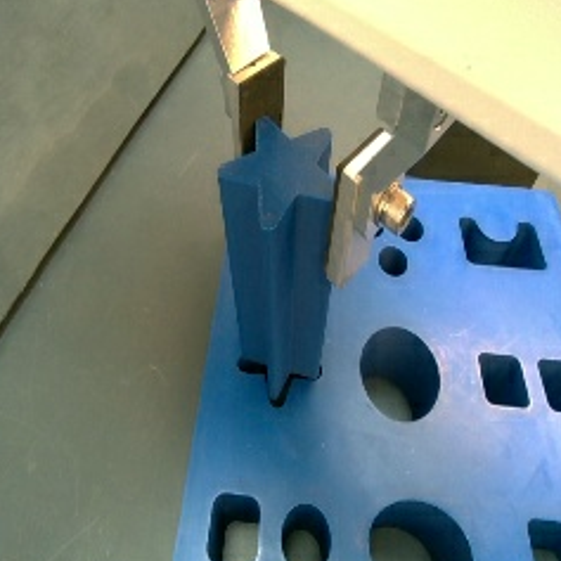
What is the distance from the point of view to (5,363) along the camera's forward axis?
10.23 inches

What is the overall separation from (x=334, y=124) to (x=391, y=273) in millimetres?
175

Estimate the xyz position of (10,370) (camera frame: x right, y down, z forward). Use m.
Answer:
(-0.192, 0.048, 0.258)

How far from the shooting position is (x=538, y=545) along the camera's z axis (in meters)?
0.197

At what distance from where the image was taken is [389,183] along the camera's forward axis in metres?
0.107

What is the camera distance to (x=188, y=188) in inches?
13.43

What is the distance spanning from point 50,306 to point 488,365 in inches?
12.06

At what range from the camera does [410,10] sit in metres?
0.074

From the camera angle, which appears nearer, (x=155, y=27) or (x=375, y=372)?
(x=375, y=372)

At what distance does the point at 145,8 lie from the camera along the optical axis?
401 mm

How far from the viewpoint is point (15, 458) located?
230 mm

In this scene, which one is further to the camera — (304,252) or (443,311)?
(443,311)

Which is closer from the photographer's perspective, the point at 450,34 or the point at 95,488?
the point at 450,34

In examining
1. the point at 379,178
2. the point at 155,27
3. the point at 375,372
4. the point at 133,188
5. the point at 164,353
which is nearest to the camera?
the point at 379,178

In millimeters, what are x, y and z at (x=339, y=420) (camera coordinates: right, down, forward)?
(30, 54, 190)

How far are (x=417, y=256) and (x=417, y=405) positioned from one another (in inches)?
2.78

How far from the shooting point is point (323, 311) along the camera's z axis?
0.155 meters

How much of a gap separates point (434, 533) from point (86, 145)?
35.0cm

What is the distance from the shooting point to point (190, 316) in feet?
0.913

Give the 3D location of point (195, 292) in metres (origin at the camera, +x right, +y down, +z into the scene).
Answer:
(-0.066, 0.007, 0.288)

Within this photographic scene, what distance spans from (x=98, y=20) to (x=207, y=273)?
23.0 cm

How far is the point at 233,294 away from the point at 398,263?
110mm

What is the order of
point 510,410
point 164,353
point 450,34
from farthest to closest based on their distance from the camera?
point 164,353
point 510,410
point 450,34
